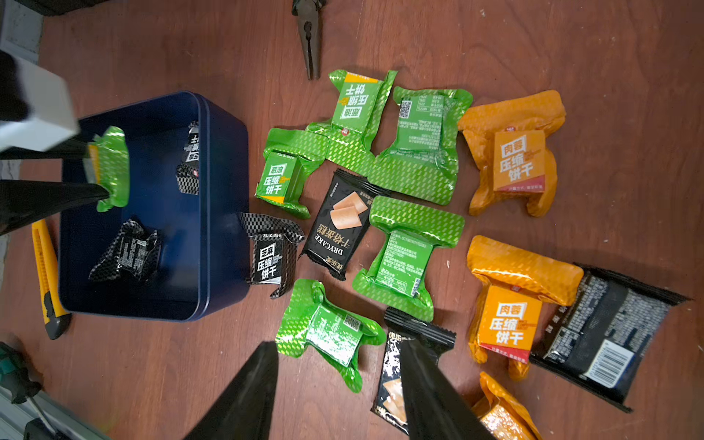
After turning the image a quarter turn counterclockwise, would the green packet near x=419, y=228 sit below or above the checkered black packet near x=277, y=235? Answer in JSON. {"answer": "above"}
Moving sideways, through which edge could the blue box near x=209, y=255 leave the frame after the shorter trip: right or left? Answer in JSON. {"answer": "left"}
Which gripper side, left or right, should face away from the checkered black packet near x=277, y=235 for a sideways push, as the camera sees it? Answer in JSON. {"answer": "right"}
